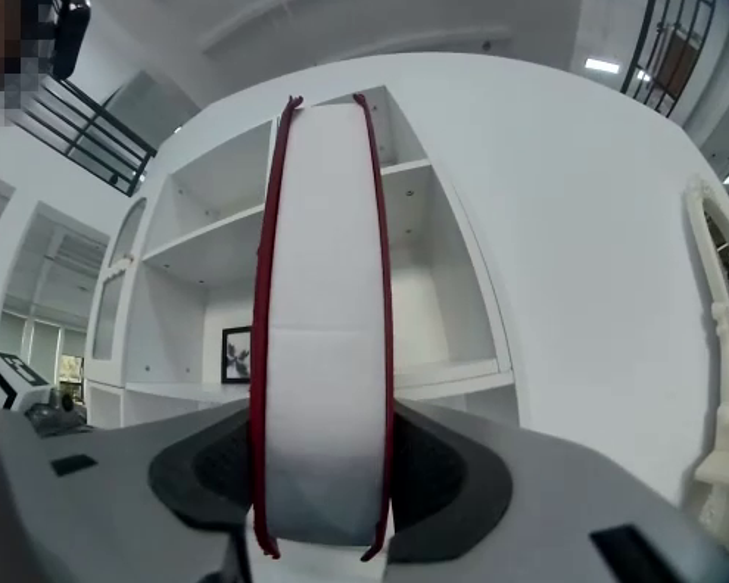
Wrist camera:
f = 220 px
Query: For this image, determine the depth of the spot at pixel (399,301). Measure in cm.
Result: 52.0 cm.
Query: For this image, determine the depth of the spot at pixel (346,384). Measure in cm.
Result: 8.0 cm.
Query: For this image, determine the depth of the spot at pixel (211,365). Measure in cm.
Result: 54.0 cm.
